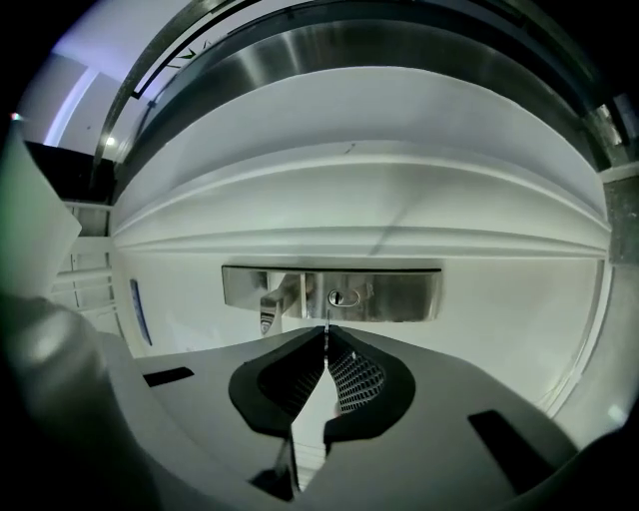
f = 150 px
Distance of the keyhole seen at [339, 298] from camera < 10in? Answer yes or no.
yes
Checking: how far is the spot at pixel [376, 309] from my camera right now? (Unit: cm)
17.7cm
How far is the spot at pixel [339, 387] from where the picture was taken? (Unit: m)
0.083m
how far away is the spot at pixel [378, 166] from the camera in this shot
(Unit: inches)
5.2in
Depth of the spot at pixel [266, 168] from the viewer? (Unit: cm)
15.0cm
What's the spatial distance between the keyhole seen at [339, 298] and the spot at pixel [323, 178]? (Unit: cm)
14.1cm
